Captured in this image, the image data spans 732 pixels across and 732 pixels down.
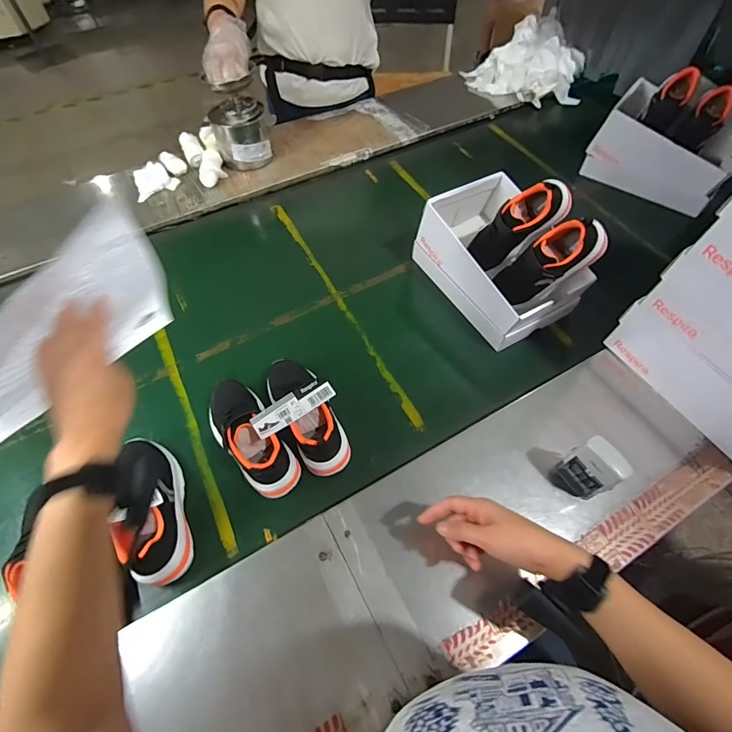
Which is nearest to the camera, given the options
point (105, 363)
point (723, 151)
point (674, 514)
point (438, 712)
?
point (438, 712)

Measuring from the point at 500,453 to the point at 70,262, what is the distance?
24.49 inches

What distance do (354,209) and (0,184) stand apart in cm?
211.8

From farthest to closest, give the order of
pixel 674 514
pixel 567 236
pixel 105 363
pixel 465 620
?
pixel 567 236 > pixel 674 514 > pixel 465 620 > pixel 105 363

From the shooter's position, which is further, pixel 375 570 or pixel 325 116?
pixel 325 116

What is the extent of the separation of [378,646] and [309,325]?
54.0 centimetres

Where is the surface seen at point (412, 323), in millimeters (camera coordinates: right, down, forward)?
(98, -90, 838)

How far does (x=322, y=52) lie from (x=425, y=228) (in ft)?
2.012

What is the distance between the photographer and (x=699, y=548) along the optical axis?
1.207m

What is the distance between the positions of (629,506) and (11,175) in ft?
9.641

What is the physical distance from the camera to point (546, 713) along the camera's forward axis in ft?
0.837

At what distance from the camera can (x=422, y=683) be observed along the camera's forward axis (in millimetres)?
477

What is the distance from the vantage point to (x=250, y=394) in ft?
2.243

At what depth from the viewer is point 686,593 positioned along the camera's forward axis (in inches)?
40.42

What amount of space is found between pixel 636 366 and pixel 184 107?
270.8cm

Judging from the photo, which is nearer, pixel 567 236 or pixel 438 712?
pixel 438 712

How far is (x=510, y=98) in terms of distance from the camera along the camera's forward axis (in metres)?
1.211

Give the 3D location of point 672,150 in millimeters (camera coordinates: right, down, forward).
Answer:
(699, -492, 907)

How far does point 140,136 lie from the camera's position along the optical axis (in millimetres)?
2261

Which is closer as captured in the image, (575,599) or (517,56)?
(575,599)

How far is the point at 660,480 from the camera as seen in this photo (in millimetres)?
603

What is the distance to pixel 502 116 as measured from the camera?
119.5 cm

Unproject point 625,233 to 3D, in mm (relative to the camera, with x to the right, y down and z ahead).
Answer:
(610, -311, 937)
